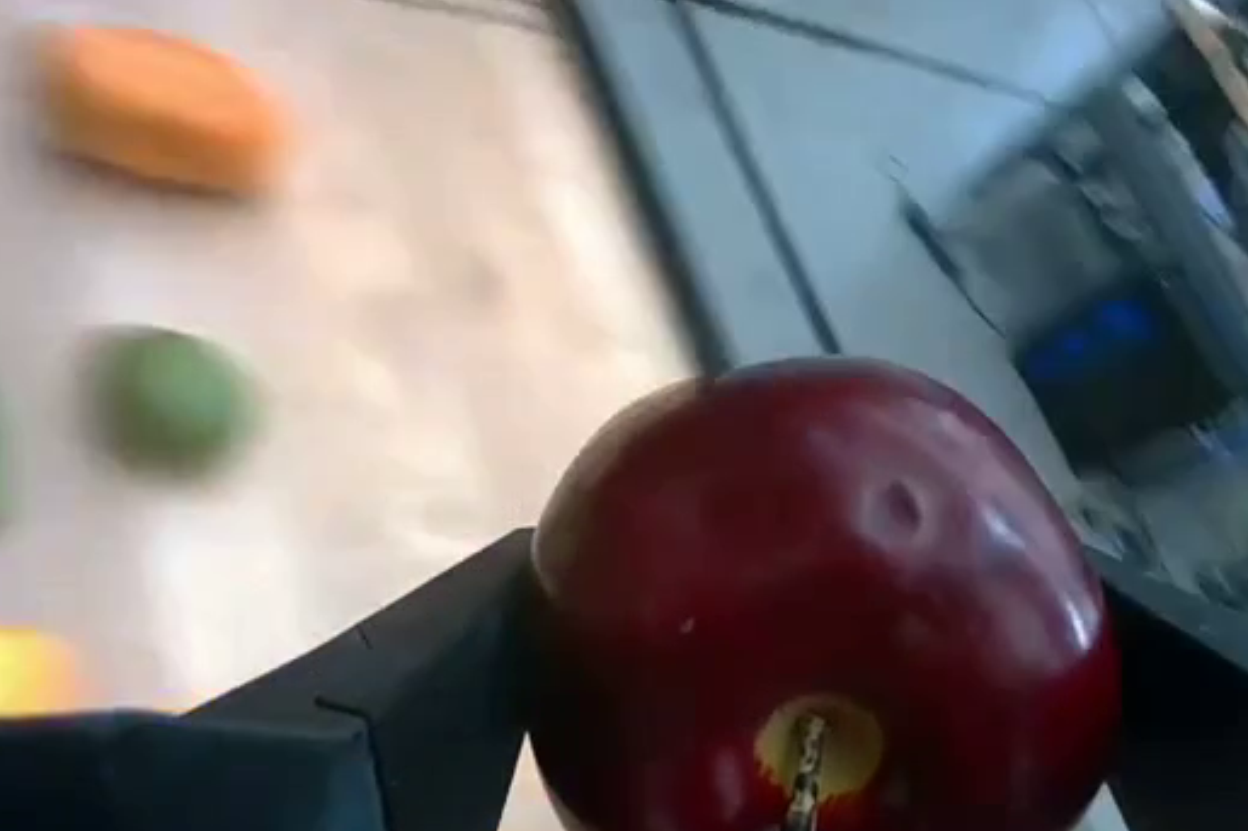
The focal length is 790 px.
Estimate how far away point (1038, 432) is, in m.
2.38
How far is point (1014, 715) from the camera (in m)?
0.07
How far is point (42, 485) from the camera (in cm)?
29.6
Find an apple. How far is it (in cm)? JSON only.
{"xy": [813, 570], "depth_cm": 7.1}
